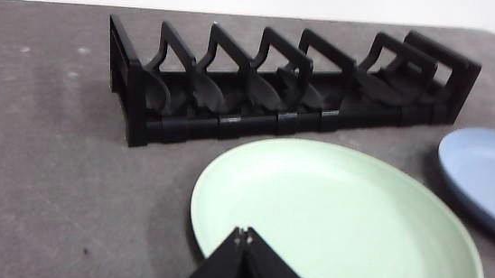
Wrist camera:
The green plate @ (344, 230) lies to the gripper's right.
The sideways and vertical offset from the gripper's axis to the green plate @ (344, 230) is 8 centimetres right and 9 centimetres down.
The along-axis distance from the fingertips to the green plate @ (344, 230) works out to 16 centimetres.
